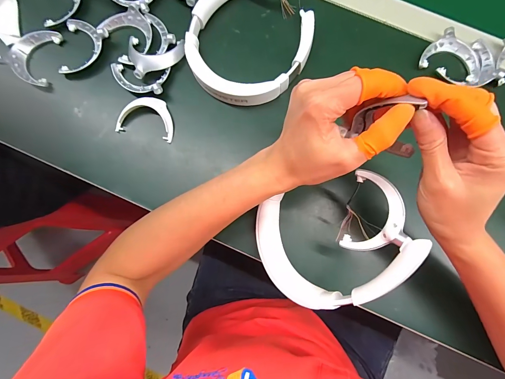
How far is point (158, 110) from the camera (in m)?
0.324
